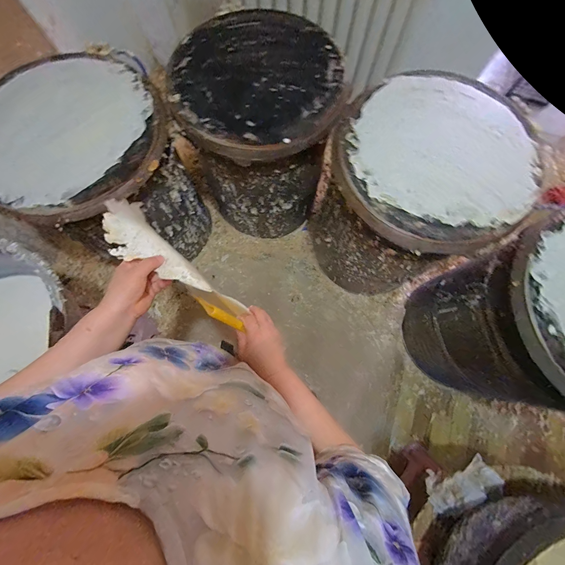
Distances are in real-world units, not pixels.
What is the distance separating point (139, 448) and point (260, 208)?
40.74 inches

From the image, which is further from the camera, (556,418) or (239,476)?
(556,418)

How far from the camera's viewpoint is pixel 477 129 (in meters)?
0.746

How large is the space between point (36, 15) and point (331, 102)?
4.480 feet

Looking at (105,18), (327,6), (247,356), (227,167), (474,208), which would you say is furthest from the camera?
(105,18)

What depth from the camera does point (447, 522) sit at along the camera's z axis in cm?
71.3

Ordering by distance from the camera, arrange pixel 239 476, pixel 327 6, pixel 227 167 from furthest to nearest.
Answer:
pixel 327 6
pixel 227 167
pixel 239 476

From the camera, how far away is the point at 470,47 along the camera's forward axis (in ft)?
3.534

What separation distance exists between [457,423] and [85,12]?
2.589 meters

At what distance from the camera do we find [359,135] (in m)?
0.747

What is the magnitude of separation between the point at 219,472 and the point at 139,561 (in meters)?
0.065

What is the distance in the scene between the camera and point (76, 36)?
1.287 m

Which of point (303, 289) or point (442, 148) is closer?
point (442, 148)

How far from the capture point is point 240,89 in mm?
785

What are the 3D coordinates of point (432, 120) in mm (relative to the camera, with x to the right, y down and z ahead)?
(428, -463, 756)

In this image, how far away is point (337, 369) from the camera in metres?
1.412

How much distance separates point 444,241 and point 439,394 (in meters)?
0.918

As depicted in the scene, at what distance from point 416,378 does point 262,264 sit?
95.2cm

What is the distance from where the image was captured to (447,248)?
0.715 meters

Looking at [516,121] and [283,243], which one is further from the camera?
[283,243]

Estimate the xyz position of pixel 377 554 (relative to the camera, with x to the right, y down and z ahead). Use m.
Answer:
(0.066, 0.188, 0.183)

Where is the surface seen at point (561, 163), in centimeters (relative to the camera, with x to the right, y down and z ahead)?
(152.9, -65.2, 144.5)

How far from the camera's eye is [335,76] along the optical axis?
80.7 centimetres
